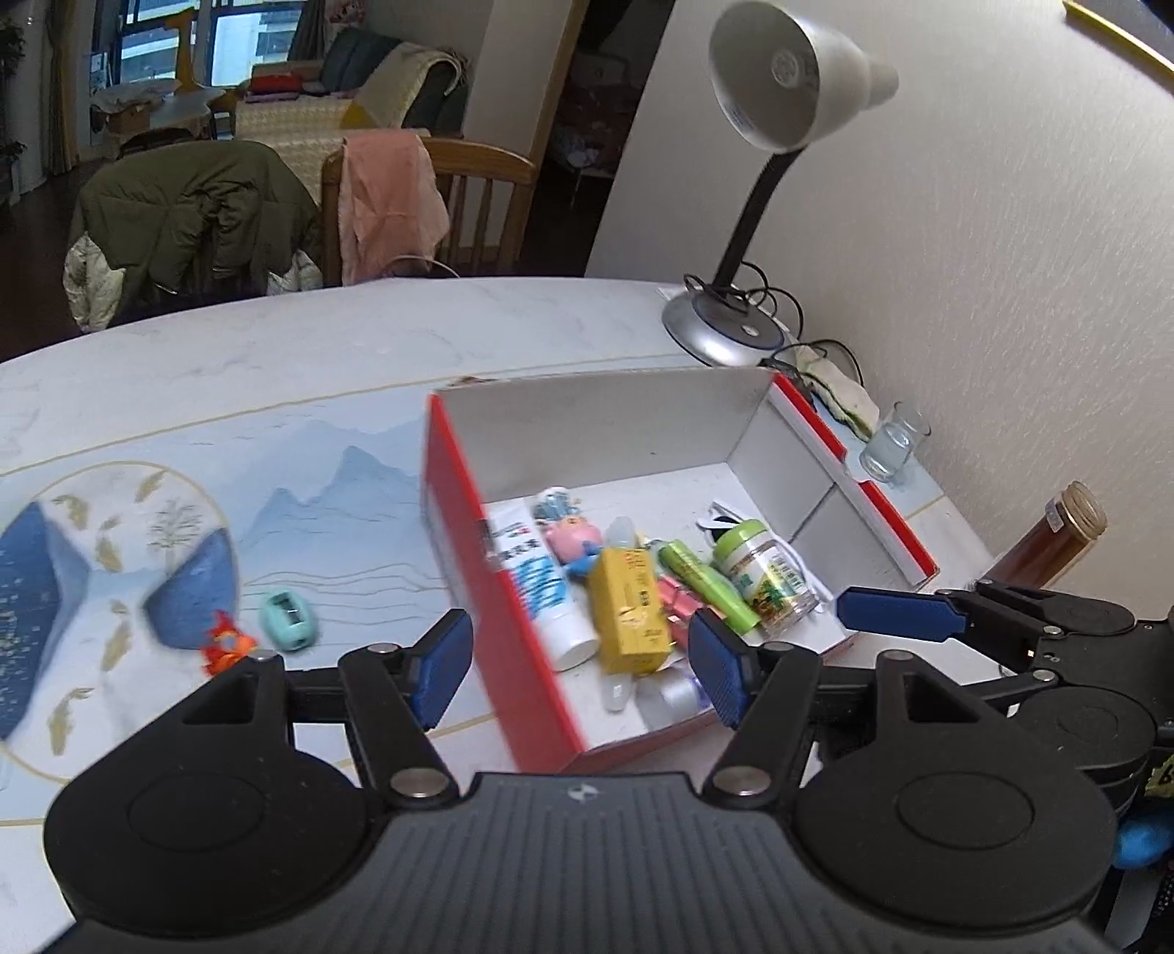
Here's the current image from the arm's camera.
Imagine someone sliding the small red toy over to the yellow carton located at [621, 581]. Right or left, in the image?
Right
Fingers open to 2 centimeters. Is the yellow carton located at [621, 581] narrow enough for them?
No
